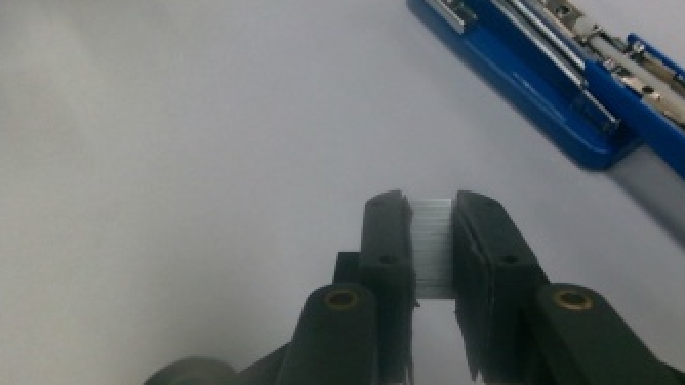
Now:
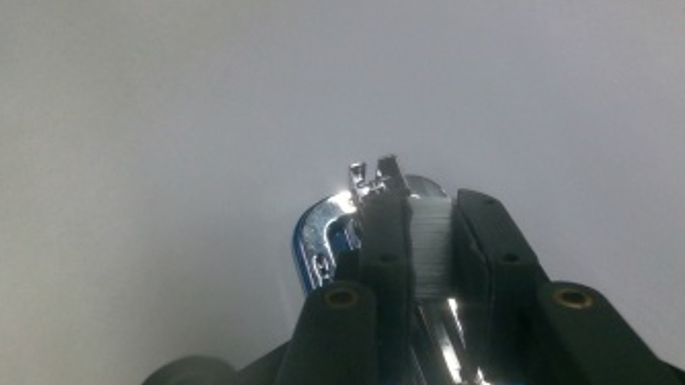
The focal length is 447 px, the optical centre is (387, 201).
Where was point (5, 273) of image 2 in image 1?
[228, 63]
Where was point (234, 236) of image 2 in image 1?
[369, 11]
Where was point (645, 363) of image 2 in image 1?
on the gripper
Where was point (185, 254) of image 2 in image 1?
[341, 27]
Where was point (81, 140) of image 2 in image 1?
out of view
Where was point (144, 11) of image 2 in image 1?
out of view
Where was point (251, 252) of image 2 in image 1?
[384, 17]
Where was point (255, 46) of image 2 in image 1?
out of view
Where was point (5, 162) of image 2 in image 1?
[196, 11]
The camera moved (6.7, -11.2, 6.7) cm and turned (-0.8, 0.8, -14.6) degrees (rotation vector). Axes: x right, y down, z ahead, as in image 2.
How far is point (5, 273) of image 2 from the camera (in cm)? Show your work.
In image 1: (228, 63)
Lens distortion: small
With the camera's turn undone = (228, 63) rotated by (0.8, -0.8, 14.6) degrees = (261, 19)
Parallax in x = 261 - 5 = 256 px
Pixels from centre = 261 - 387 = -126 px
Depth = (focal length × move right - pixels from centre × move ahead) / parallax = (447 × 6.7 - (-126) × 6.7) / 256 = (2994.9 - (-844.2)) / 256 = 3839.1 / 256 = 15.0 cm
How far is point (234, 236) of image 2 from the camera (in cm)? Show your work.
In image 1: (369, 11)
Lens distortion: small
With the camera's turn undone = (369, 11) rotated by (0.8, -0.8, 14.6) degrees = (412, 4)
Parallax in y = 4 - 236 = -232 px
Pixels from centre = 4 - 201 = -197 px
Depth = (focal length × move down - pixels from centre × move ahead) / parallax = (447 × (-11.2) - (-197) × 6.7) / (-232) = (-5006.4 - (-1319.9)) / (-232) = -3686.5 / (-232) = 15.9 cm
